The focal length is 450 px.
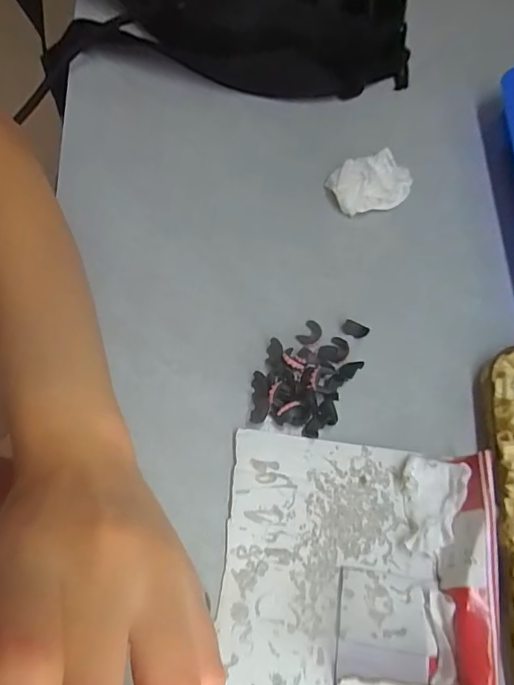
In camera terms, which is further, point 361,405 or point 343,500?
point 361,405

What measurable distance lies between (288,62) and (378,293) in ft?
0.560

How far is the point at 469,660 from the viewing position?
0.630 ft

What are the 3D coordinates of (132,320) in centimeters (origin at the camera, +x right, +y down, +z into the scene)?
(-7.8, -0.9, 27.7)

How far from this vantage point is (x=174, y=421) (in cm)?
24.8

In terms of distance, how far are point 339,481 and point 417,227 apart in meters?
0.182

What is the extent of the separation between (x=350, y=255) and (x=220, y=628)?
24.2cm

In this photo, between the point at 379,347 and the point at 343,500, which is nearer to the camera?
the point at 343,500

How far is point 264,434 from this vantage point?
252 mm

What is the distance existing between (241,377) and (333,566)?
0.120 meters

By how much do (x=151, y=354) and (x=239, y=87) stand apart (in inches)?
8.43

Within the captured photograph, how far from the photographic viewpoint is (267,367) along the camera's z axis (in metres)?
0.274

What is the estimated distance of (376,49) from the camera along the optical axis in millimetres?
384

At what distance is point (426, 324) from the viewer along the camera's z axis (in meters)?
0.307

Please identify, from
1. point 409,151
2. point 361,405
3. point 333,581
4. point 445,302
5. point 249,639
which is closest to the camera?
point 249,639

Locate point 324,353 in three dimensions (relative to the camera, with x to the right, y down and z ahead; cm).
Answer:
(3.9, 1.3, 28.5)

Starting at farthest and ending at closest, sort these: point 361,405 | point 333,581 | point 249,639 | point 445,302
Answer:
point 445,302 > point 361,405 > point 333,581 > point 249,639

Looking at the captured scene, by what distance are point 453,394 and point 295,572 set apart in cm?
14.6

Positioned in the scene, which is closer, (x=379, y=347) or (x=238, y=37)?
(x=379, y=347)

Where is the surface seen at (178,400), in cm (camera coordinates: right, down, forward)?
(-4.8, 3.8, 25.6)

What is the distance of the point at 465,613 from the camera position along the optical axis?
0.203 meters

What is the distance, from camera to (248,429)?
0.827 ft

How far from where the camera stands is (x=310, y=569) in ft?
0.732
